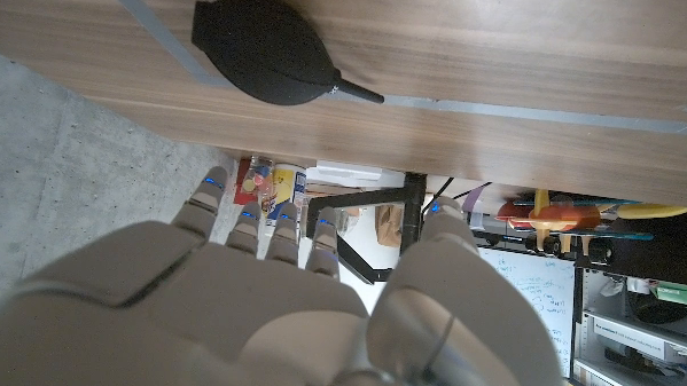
**Question:** Looking at this photo, is the spot at [613, 189] farther from the camera than the black air blower at [265, 52]?
**Answer:** Yes.

**Question:** Farther one, the spot at [543, 155] or the spot at [445, 45]? Answer in a sentence.
**Answer:** The spot at [543, 155] is further away.

**Question:** Determine whether the spot at [174, 127] or the spot at [357, 136] is closer to the camera. Answer in a sentence.
**Answer:** That's the spot at [357, 136].

**Question:** What's the range from the camera to the spot at [304, 53], in centimetres? Answer in a sentence.
**Answer:** That's 15.3 centimetres.

**Question:** 110 centimetres — is the spot at [381, 229] closer than that to the camera?
**Answer:** No.

**Question:** what's the real distance the black air blower at [265, 52] to the spot at [304, 53]
(in centimetres) Tell me briefly.
**Answer:** 2.5 centimetres

**Question:** Roughly how far is the spot at [613, 189] from the spot at [174, 127] in the actual scene, in centimetres? Tell me briefly.
**Answer:** 73.6 centimetres or so.

**Question:** Distance between the spot at [381, 229] and the spot at [445, 45] please
(in centimetres) Tell me briefly.
**Answer:** About 164.6 centimetres apart.

